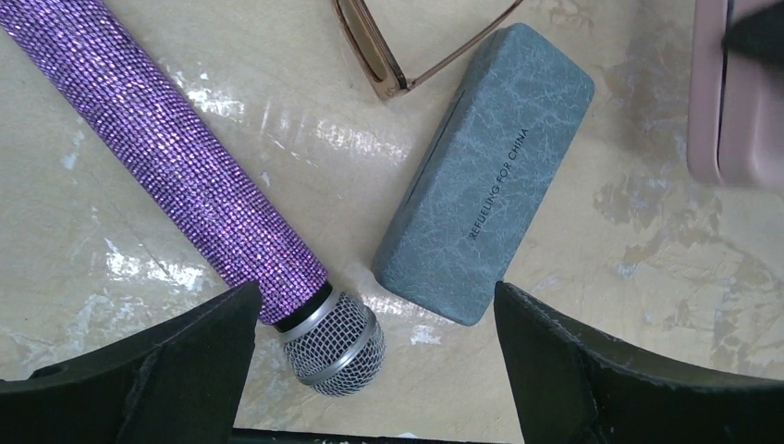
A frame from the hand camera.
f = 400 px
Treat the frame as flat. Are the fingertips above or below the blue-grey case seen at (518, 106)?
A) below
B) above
A) below
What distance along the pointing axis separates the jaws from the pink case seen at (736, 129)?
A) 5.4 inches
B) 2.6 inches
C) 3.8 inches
B) 2.6 inches
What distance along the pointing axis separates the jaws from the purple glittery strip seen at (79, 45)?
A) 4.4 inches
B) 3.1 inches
B) 3.1 inches
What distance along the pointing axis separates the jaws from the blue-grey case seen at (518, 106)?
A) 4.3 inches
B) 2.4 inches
A) 4.3 inches
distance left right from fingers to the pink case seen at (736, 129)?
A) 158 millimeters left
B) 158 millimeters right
B) 158 millimeters right
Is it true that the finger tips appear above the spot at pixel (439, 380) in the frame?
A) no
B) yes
B) yes
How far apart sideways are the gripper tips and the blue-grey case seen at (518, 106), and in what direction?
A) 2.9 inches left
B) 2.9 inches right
B) 2.9 inches right
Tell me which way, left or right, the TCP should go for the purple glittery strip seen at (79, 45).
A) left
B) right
A) left
